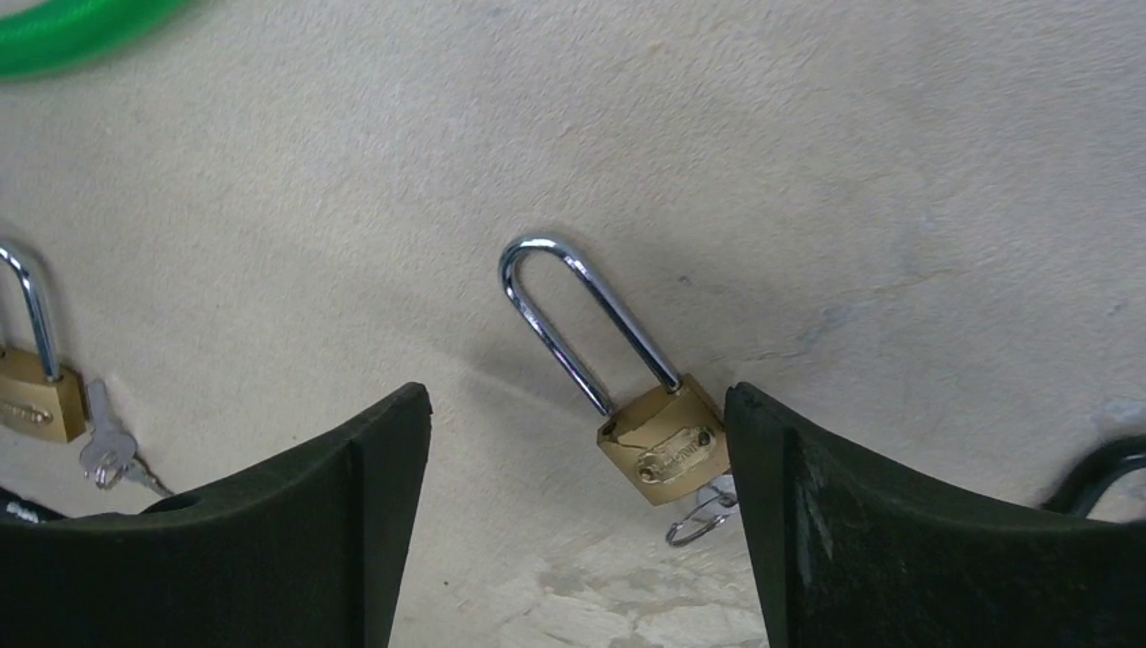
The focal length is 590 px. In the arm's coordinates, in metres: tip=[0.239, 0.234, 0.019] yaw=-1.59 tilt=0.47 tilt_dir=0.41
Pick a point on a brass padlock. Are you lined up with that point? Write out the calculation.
Brass padlock: at (658, 435)
Going straight down, the gripper lands at: (584, 375)
Error right in the image ≈ 0.021 m
Error up in the image ≈ -0.011 m
Image right, in the arm's axes = (cos(yaw), sin(yaw)) = (cos(-1.59), sin(-1.59)) = (-0.019, -1.000)
Image up, in the arm's axes = (-sin(yaw), cos(yaw)) = (1.000, -0.019)
Move = error right × image right + error up × image up = 0.021 × (-0.019, -1.000) + (-0.011) × (1.000, -0.019) = (-0.011, -0.021) m
New position = tip + move = (0.239, 0.234) + (-0.011, -0.021) = (0.228, 0.213) m
Distance to move = √((-0.011)² + (-0.021)²) = 0.024 m
Lined up (within 0.02 m)? 0.024 ≥ 0.02, so no
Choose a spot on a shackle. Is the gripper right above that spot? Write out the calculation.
Shackle: at (34, 290)
Going straight down, the gripper lands at: (584, 375)
Error right in the image ≈ -0.170 m
Error up in the image ≈ 0.013 m
Image right, in the arm's axes = (cos(yaw), sin(yaw)) = (cos(-1.59), sin(-1.59)) = (-0.019, -1.000)
Image up, in the arm's axes = (-sin(yaw), cos(yaw)) = (1.000, -0.019)
Move = error right × image right + error up × image up = -0.170 × (-0.019, -1.000) + 0.013 × (1.000, -0.019) = (0.016, 0.170) m
New position = tip + move = (0.239, 0.234) + (0.016, 0.170) = (0.255, 0.404) m
Distance to move = √(0.016² + 0.170²) = 0.171 m
Lined up (within 0.02 m)? 0.171 ≥ 0.02, so no
